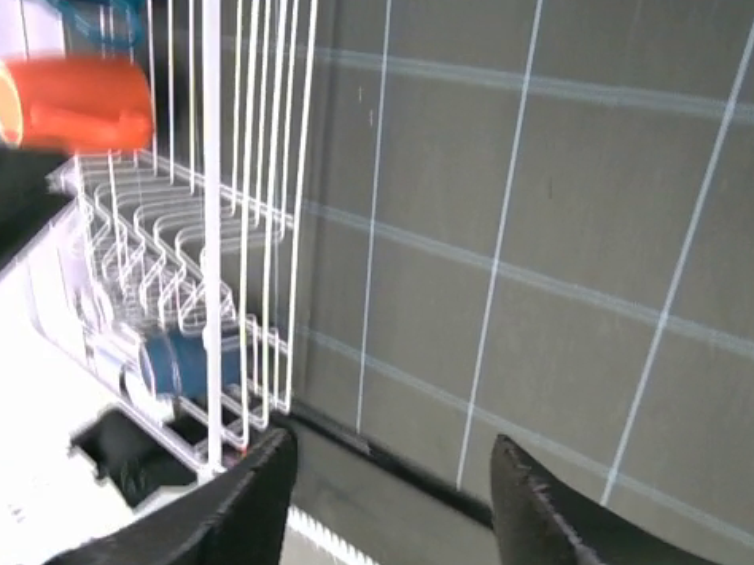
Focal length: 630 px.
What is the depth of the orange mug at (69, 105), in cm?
48.1
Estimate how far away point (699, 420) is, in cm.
35.0
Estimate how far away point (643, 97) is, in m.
0.314
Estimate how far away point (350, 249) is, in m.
0.476
